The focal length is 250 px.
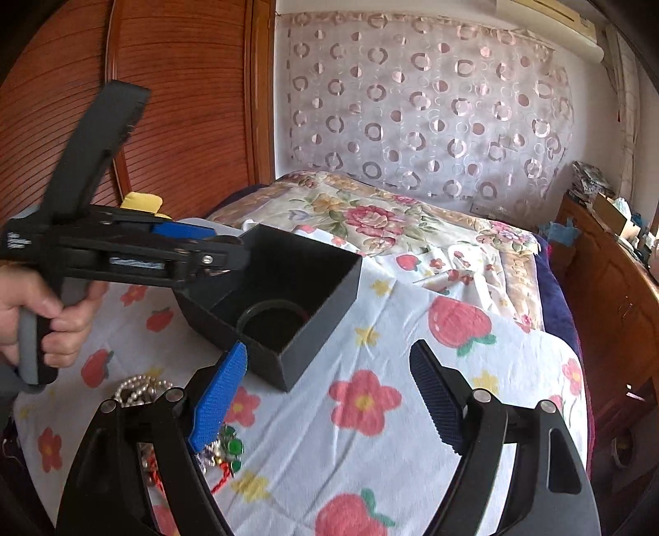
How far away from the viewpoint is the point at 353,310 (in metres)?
0.259

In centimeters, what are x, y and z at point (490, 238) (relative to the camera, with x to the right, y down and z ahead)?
(72.1, -17.6, 95.6)

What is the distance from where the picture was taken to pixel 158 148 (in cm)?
69.1

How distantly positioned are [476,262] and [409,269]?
0.304 m

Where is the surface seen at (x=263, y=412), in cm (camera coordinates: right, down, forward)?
(-5.0, 10.3, 17.2)

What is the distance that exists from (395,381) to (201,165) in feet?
3.628

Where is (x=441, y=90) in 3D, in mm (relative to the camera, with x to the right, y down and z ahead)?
(798, -1328, 1295)

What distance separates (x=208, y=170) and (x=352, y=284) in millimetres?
1045

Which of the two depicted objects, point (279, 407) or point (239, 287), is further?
point (239, 287)

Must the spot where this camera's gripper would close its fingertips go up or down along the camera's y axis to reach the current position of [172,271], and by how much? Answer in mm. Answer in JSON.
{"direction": "up", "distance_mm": 40}

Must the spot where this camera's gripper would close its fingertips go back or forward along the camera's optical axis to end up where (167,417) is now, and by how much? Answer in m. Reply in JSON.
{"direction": "back", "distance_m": 0.072}

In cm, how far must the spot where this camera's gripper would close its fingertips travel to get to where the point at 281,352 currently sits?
3.9

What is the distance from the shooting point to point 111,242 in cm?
8.5

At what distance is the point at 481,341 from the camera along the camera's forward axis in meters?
0.224

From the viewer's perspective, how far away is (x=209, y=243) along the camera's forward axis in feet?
0.495

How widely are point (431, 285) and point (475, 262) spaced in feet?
1.256

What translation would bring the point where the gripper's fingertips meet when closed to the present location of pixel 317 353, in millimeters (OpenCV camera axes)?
(-11, 28, 84)

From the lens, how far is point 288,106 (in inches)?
71.23

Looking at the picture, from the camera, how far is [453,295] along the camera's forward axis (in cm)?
52.2

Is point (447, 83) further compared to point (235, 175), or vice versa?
point (447, 83)

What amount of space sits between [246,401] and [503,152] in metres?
2.033

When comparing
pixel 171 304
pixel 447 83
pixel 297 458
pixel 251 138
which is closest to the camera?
pixel 297 458

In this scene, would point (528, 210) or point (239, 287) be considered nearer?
point (239, 287)

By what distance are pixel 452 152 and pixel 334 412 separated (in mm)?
1940

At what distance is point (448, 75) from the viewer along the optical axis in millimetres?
1199

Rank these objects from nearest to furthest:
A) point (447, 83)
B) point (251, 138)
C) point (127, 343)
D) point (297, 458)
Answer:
1. point (297, 458)
2. point (127, 343)
3. point (251, 138)
4. point (447, 83)

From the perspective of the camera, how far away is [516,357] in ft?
0.669
